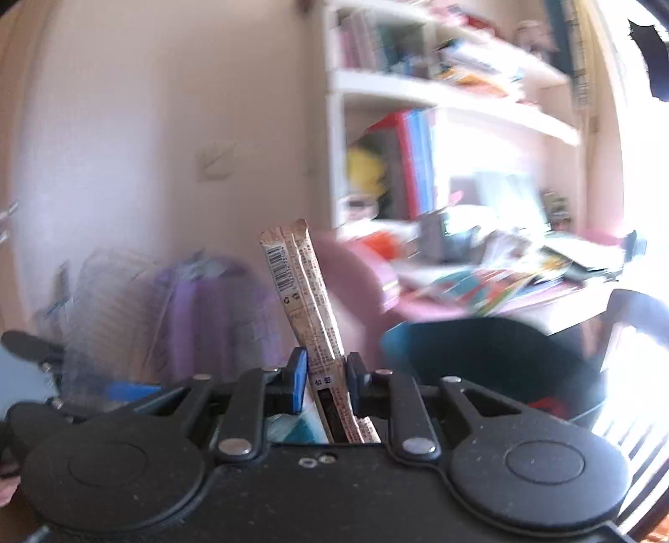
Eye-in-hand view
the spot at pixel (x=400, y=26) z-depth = 25.4 in.
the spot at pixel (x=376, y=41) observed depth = 24.7 in.
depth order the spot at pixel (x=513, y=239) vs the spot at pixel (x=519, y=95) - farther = The spot at pixel (x=519, y=95).
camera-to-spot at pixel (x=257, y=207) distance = 33.6 in.
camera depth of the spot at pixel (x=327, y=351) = 5.2 in.
